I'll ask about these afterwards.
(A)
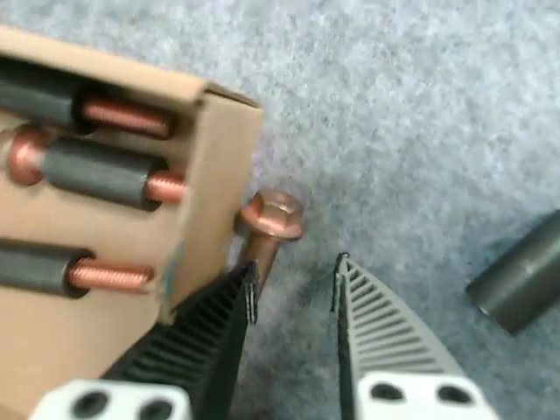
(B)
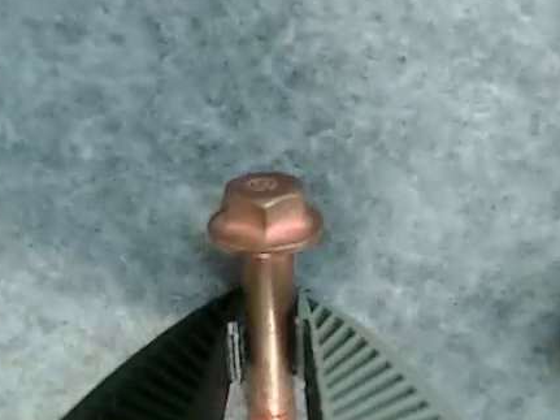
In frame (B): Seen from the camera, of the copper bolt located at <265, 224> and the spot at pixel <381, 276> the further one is the spot at pixel <381, 276>.
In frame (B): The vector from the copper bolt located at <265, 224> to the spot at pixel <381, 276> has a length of 0.03m.
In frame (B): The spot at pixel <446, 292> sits 0.12m from the camera.
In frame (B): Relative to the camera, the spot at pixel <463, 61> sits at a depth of 0.11m.
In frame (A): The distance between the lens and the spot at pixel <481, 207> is 0.12m.
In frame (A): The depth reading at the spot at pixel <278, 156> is 0.13m.
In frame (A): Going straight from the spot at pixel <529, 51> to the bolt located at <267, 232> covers 0.09m.
